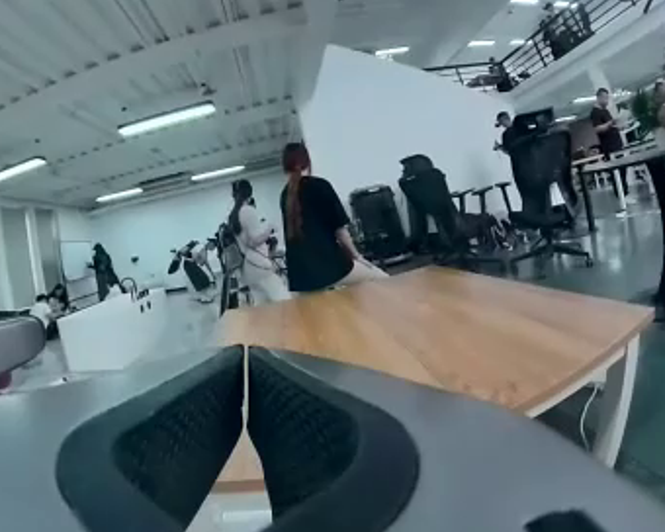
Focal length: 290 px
From where the picture was taken, the point at column 356, row 100 is about 4.04 m away.
Between the point at column 388, row 92 and the point at column 167, row 79, the one closer to the camera is the point at column 167, row 79.
Depth comparison of the point at column 163, row 38 and the point at column 337, row 96: the farther is the point at column 337, row 96.
The point at column 386, row 106 has a depth from the camera of 4.23 m.
From the viewpoint of this photo, the point at column 351, row 59 is 4.10 m away.
distance from the point at column 163, row 38 to the point at column 337, row 96 is roughly 2.69 m
